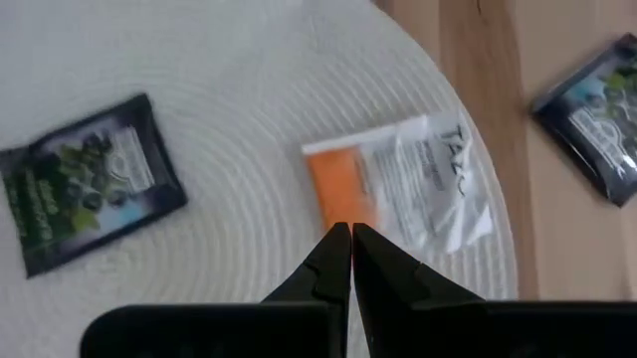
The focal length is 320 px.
To measure how far the black sachet located at (x=86, y=194) is from the gripper, holding the tape's zero end at the gripper, which way would the tape run as seen from the camera, right or left? left
To start with the leftmost of the two items in the image, which should the arm pick up, the white-and-orange tea sachet located at (x=399, y=184) or the black sachet located at (x=86, y=194)? the black sachet
